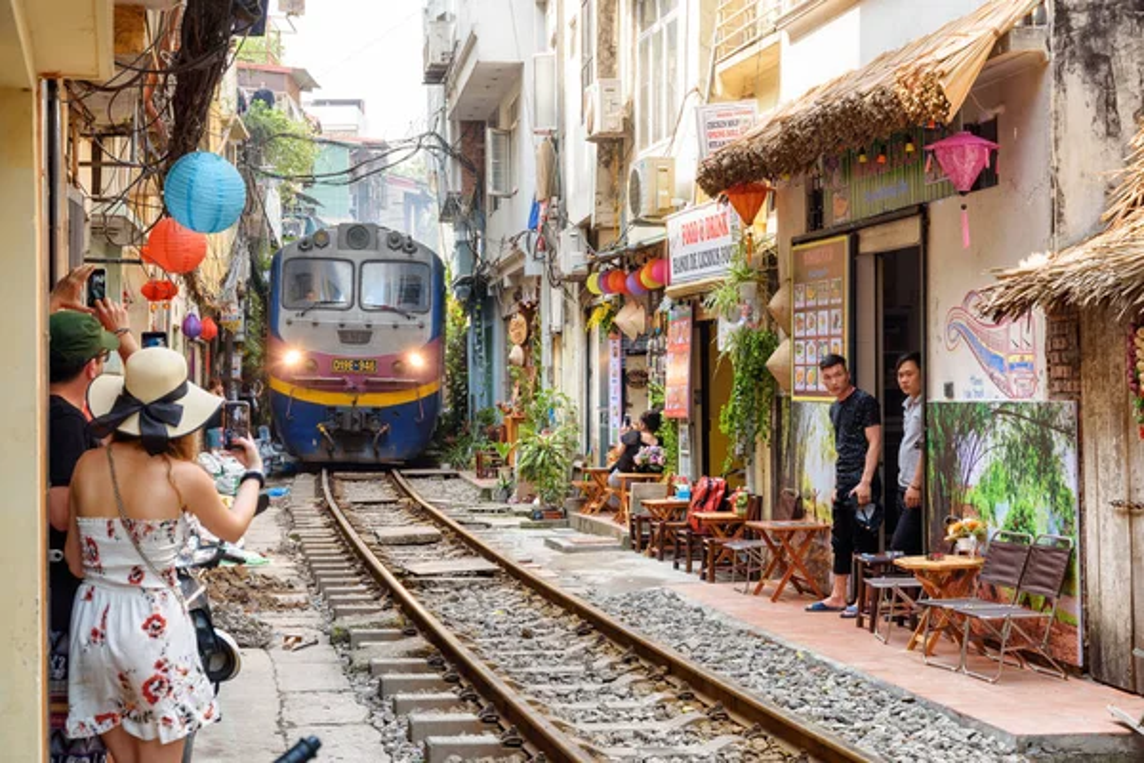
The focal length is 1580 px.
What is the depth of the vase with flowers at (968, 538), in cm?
989.1
